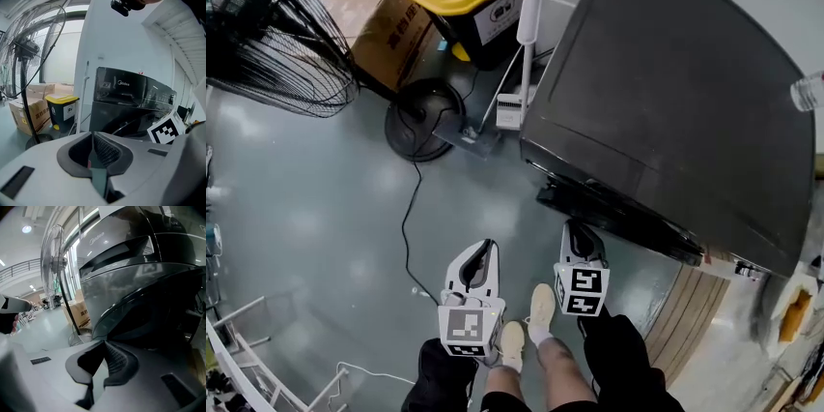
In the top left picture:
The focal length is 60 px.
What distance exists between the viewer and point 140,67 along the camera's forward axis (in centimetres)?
97.2

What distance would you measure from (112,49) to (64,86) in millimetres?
1227

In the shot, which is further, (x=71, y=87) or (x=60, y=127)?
(x=71, y=87)

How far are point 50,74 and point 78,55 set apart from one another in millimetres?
895

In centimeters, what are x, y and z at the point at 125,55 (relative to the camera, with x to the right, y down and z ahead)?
(41.2, -80.6, 87.5)

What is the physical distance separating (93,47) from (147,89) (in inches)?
41.20

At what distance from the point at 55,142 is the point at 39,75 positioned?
6.044ft

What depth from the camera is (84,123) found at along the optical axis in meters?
0.95

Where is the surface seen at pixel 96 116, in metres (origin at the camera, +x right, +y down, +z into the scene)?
(-0.030, 0.061, 0.263)

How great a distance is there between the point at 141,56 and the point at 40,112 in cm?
200.7

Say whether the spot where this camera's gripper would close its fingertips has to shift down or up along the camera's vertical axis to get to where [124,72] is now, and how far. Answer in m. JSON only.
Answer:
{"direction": "up", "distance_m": 0.168}

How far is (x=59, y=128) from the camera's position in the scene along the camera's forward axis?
2.555 feet

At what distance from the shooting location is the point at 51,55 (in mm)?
864

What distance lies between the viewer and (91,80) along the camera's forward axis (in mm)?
932

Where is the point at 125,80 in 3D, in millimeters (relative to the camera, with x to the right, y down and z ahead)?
(88, -85, 226)

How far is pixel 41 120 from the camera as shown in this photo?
0.67m

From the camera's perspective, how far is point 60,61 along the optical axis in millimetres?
977

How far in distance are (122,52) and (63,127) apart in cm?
156.1

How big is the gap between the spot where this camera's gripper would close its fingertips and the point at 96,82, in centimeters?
17.0

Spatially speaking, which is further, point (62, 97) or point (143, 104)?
point (62, 97)

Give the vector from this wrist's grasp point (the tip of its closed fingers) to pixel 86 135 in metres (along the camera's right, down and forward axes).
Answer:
(-0.016, 0.005, -0.016)

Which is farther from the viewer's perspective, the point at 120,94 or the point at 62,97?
the point at 62,97

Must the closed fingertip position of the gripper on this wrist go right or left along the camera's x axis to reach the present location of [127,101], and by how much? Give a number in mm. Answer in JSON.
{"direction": "right", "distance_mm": 114}

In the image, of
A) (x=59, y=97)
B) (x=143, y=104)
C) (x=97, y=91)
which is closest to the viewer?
(x=97, y=91)

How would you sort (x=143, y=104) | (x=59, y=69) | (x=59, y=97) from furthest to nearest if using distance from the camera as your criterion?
(x=59, y=69) > (x=59, y=97) > (x=143, y=104)

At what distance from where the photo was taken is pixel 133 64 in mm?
942

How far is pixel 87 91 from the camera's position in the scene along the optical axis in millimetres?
968
